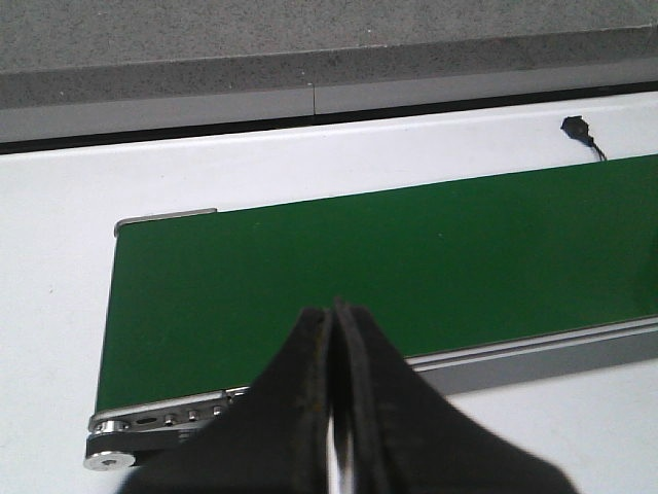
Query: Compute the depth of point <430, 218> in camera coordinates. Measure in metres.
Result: Approximately 0.399 m
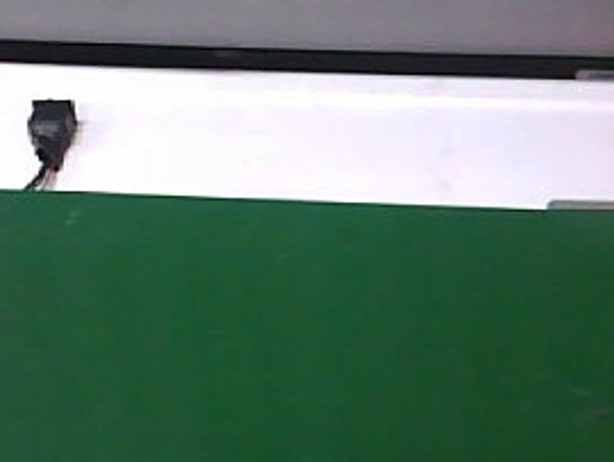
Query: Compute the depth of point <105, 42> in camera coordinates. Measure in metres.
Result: Approximately 0.598 m
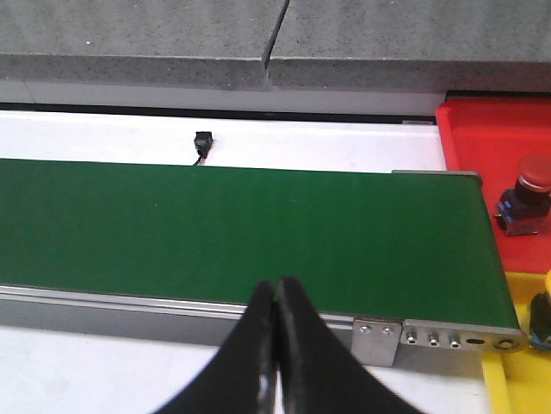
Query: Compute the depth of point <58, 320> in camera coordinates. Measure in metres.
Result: Approximately 0.369 m
